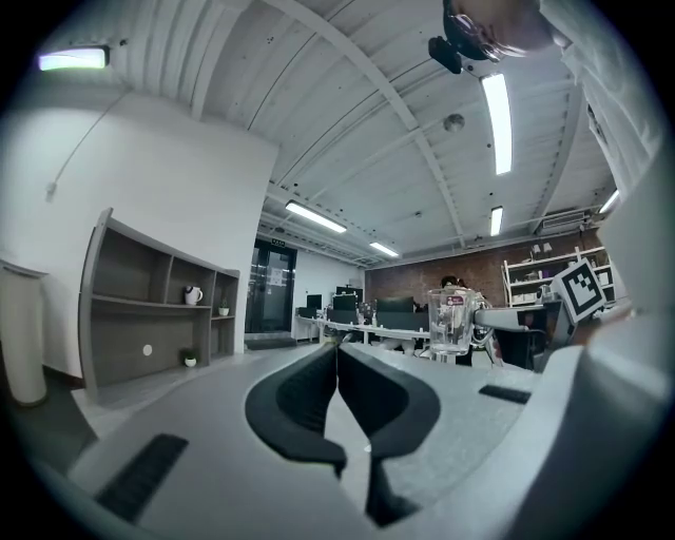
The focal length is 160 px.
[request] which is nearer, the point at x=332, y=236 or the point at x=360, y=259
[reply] The point at x=332, y=236.
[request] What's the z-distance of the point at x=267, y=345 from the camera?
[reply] 10.7 feet.
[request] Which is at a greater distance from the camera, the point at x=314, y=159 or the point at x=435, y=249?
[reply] The point at x=435, y=249.
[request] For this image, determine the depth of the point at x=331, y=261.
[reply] 18.1 feet.
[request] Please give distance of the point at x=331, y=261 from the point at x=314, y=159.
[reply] 12.7 feet.
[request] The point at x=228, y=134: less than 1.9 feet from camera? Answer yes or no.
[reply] No.
